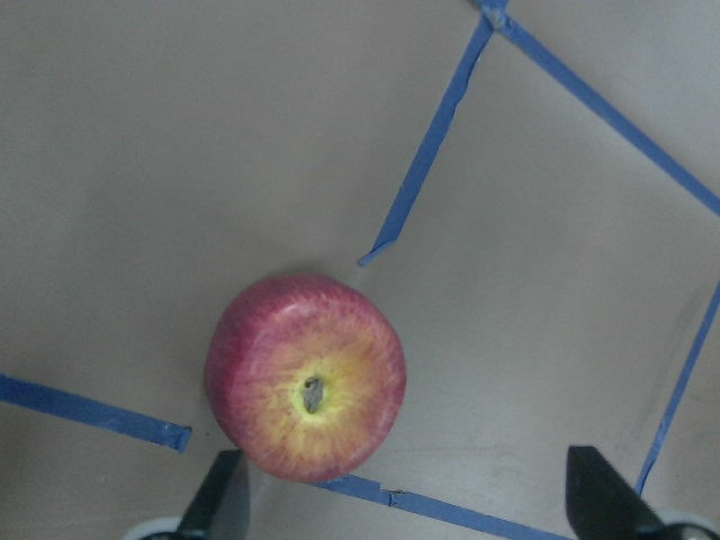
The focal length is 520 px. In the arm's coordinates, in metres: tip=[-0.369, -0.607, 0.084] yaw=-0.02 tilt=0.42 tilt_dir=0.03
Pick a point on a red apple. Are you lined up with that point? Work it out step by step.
Red apple: at (306, 365)
Where the gripper would land: (336, 400)
Offset right in the image ≈ -0.012 m
Offset up in the image ≈ 0.017 m
Image right, in the arm's axes = (cos(yaw), sin(yaw)) = (cos(-0.02), sin(-0.02)) = (1.000, -0.020)
Image up, in the arm's axes = (-sin(yaw), cos(yaw)) = (0.020, 1.000)
Move = offset right × image right + offset up × image up = -0.012 × (1.000, -0.020) + 0.017 × (0.020, 1.000) = (-0.012, 0.017) m
Goal = tip + move = (-0.369, -0.607) + (-0.012, 0.017) = (-0.381, -0.590) m
Length of the move = √((-0.012)² + 0.017²) = 0.021 m
Lined up (within 0.02 m)? 0.021 ≥ 0.02, so no
